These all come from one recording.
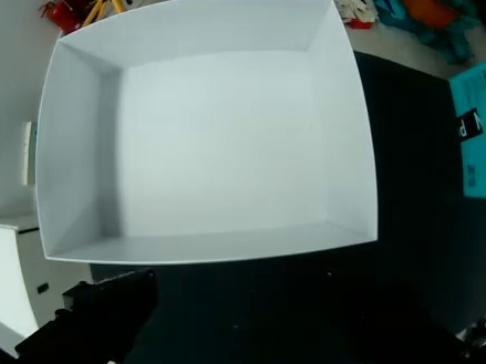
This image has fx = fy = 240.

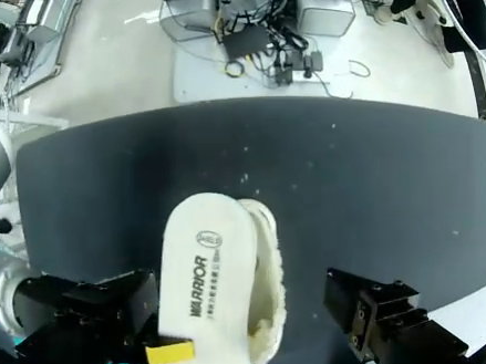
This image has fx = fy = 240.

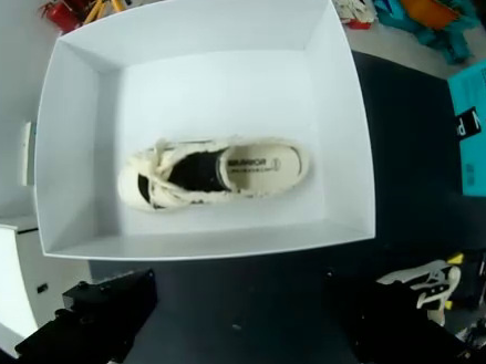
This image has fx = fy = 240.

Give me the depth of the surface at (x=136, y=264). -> 33.5cm
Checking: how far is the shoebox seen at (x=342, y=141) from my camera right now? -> 26.6cm
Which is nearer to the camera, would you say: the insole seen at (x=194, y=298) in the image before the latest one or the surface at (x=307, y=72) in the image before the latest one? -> the insole seen at (x=194, y=298) in the image before the latest one
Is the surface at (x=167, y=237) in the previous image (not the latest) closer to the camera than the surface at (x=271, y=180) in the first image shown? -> yep
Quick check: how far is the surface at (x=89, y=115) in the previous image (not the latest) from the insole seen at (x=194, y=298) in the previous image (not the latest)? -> 136.8cm
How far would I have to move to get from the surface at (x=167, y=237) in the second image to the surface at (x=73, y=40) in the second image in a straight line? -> 182.0cm
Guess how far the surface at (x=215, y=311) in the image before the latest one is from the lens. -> 15.2cm
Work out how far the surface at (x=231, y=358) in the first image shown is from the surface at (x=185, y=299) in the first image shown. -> 14.9cm
